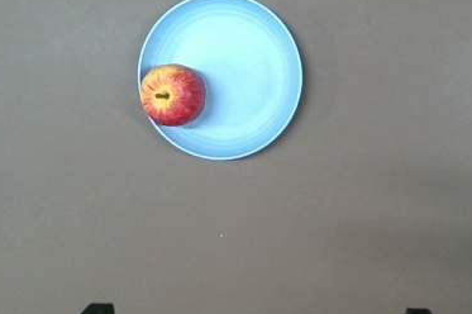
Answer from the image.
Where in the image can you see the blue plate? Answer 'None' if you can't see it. (243, 63)
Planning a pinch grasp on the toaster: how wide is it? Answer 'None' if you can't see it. None
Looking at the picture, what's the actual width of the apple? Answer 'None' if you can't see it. 7.3 centimeters.
